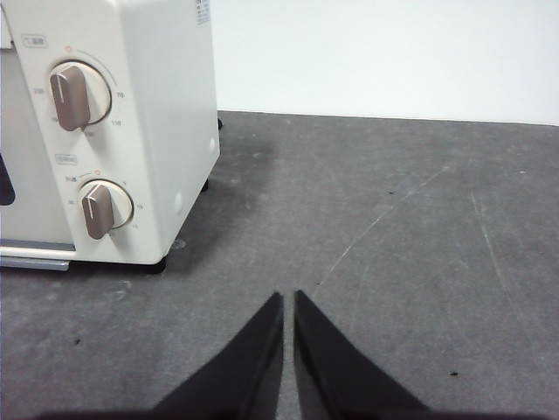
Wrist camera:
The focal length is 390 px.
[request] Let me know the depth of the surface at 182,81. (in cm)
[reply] Roughly 30.6cm from the viewpoint.
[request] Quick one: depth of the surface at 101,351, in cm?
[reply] 25.7cm or so.
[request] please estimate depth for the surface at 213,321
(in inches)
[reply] Depth: 11.1in.
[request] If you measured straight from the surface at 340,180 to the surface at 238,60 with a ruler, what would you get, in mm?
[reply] About 319mm apart.
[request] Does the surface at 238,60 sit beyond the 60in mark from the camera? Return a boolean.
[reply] False
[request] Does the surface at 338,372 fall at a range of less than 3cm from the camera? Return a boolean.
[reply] False
